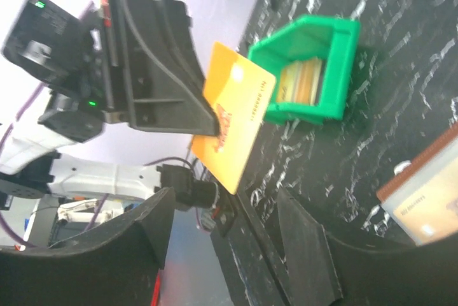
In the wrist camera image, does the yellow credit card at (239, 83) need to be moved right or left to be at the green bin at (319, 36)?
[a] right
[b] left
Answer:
a
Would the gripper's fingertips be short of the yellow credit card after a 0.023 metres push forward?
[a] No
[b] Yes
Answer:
b
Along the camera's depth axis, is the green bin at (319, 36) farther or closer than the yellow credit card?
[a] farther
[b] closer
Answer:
a
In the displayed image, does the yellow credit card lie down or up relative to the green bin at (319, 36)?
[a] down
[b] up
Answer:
a
